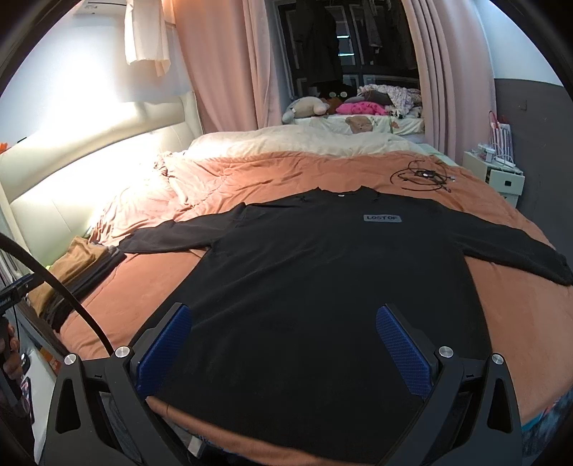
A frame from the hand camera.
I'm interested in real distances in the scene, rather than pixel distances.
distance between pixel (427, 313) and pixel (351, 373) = 15.1 cm
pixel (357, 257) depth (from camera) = 42.7 cm
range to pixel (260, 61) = 127.6 cm
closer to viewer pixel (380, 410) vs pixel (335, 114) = pixel (380, 410)
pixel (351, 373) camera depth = 23.6 cm
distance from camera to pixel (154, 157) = 108.2 cm
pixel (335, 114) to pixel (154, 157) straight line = 142.0 cm
